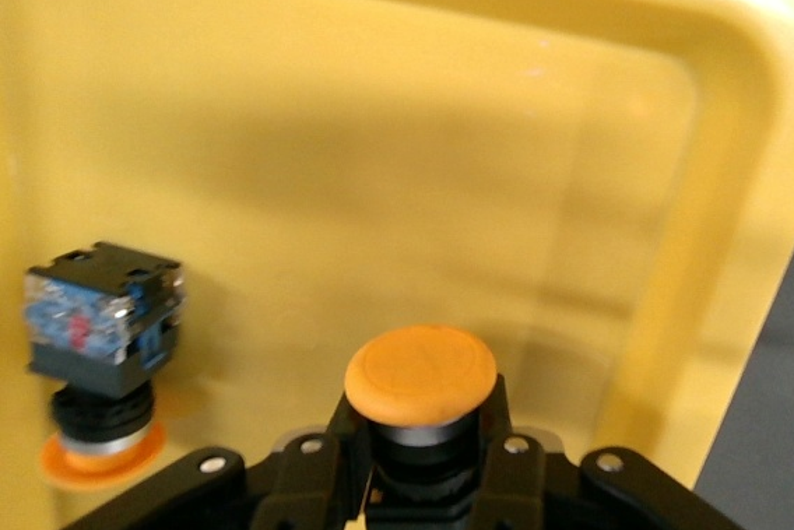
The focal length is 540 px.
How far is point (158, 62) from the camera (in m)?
0.168
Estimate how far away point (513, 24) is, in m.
0.148
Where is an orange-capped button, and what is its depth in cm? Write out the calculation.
Location: (420, 378)
Opposite edges: (344, 376), (496, 376)
Span in the image = 496 - 344 = 152 px
Physical span ≈ 3.8 cm
Depth = focal length · physical span / span in the image = 540 · 3.8 / 152 = 13.5 cm
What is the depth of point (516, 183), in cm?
16.3
